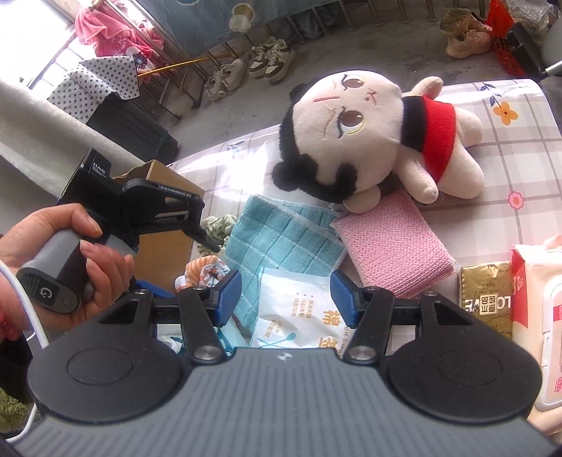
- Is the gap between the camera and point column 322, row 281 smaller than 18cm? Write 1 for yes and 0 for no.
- 0
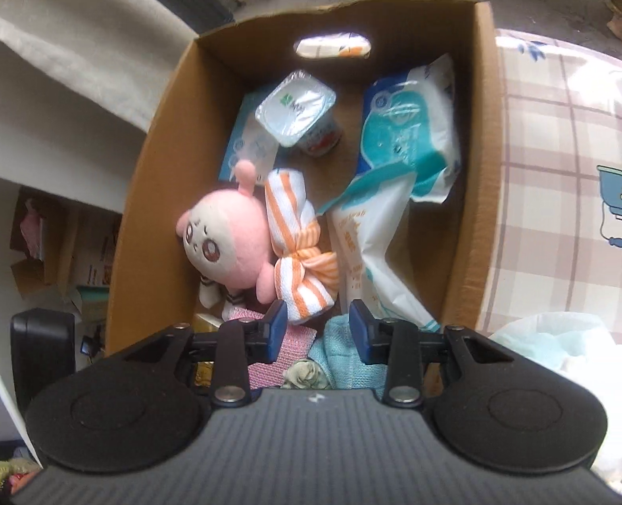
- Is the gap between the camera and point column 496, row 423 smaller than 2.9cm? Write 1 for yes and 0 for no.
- 0
